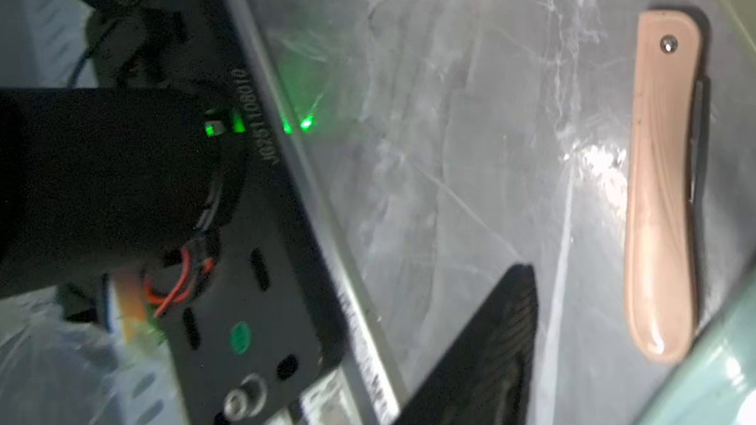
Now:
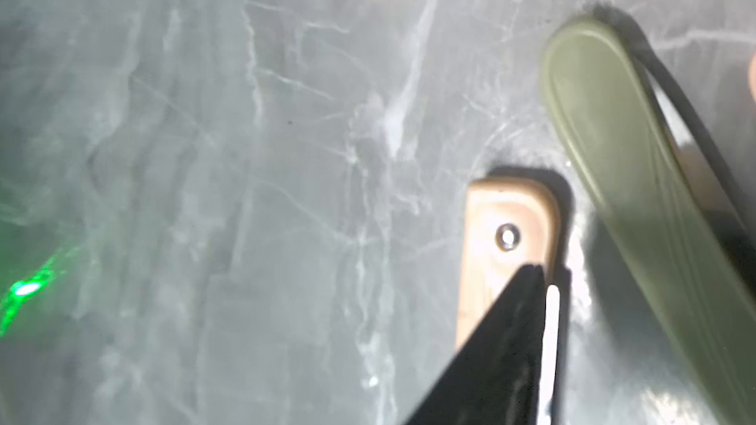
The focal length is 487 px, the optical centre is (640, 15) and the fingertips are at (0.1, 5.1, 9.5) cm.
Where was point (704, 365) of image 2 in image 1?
out of view
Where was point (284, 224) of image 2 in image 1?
[504, 53]
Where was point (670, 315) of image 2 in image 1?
out of view
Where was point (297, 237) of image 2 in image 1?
[513, 62]
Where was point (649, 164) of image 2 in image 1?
out of view
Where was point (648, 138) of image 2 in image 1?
out of view
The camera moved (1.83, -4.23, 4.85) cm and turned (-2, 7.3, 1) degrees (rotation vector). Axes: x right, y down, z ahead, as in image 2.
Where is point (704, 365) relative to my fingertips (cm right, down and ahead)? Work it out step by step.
Match in image 1: out of view, so can't triangulate
Estimated depth ≈ 9.9 cm
Right of the camera ≈ 1.3 cm
Down from the camera ≈ 6.7 cm
Offset = (right, down, depth) - fingertips = (1.3, 6.7, 9.9) - (0.1, 5.1, 9.5) = (1.2, 1.6, 0.4) cm
Would the fingertips close on that exact spot? maybe
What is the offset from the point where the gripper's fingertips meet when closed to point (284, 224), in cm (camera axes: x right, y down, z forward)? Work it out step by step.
Match in image 1: (504, 53)
Lens distortion: small
With the camera's turn undone = (504, 53) rotated by (2, -7.3, -1) degrees = (435, 40)
Disparity in y = 40 - 224 = -184 px
Pixels from centre = 40 - 15 = 25 px
Depth = (focal length × move down - pixels from centre × move ahead) / disparity = (487 × (-4.23) - 25 × 4.85) / (-184) = (-2060.01 - 121.25) / (-184) = -2181.26 / (-184) = 11.9 cm
Right of the camera ≈ -8.8 cm
Down from the camera ≈ 4.7 cm
Offset = (right, down, depth) - fingertips = (-8.8, 4.7, 11.9) - (0.1, 5.1, 9.5) = (-8.9, -0.4, 2.4) cm
Would the fingertips close on that exact spot? no
